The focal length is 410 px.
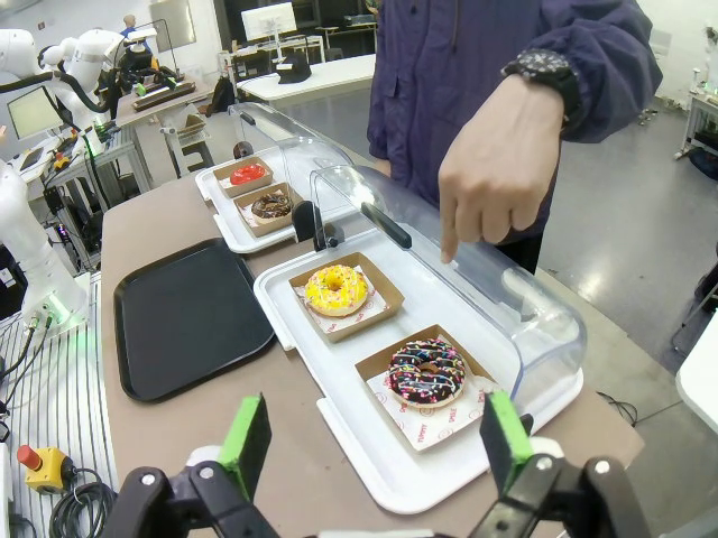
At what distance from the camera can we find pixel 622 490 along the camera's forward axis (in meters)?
0.073

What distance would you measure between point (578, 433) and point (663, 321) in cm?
138.8

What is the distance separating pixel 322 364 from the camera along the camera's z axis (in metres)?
0.529

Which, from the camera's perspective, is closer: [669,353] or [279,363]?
[279,363]

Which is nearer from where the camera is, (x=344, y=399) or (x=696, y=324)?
(x=344, y=399)

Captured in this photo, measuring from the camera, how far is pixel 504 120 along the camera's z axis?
0.264m

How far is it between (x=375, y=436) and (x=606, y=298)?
149.9 centimetres

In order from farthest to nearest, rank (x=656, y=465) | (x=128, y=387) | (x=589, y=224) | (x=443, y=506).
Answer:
(x=589, y=224) → (x=656, y=465) → (x=128, y=387) → (x=443, y=506)

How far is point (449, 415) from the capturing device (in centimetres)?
42.7

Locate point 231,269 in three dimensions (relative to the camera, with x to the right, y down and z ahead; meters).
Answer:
(-0.219, -0.022, 0.716)

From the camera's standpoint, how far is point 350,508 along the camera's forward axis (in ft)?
1.269

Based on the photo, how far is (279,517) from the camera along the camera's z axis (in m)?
0.391

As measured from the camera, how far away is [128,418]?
499mm

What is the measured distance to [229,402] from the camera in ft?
1.649

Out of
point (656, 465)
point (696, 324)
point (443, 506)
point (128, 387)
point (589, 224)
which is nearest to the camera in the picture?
point (443, 506)

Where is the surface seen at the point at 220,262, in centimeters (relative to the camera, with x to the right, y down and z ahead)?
(-24.7, -3.5, 73.6)

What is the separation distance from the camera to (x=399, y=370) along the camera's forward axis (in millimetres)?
468

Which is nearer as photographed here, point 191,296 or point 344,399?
point 344,399

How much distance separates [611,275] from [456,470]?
162.6 centimetres

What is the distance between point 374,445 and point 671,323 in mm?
1564

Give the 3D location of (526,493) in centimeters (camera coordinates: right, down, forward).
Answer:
(4.1, 5.0, 8.1)

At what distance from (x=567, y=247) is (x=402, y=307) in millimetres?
1559

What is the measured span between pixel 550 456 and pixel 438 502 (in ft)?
1.071
